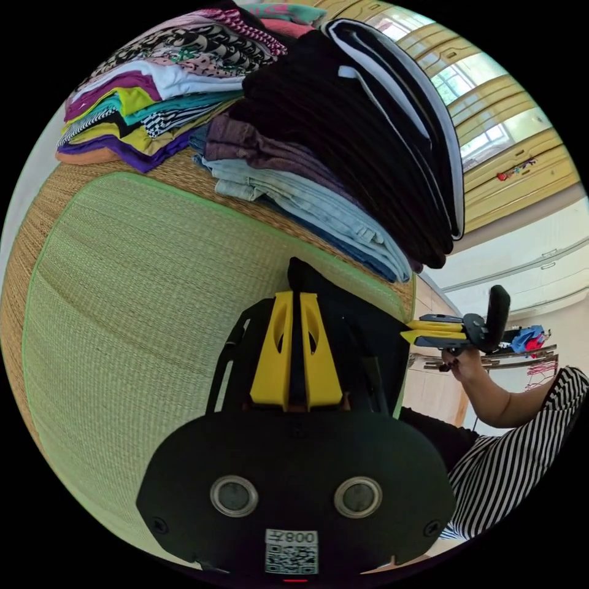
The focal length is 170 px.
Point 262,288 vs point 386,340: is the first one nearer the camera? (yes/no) Yes
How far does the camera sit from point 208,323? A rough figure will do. Roughly 201 mm
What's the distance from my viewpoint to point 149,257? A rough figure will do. Roughly 177 mm
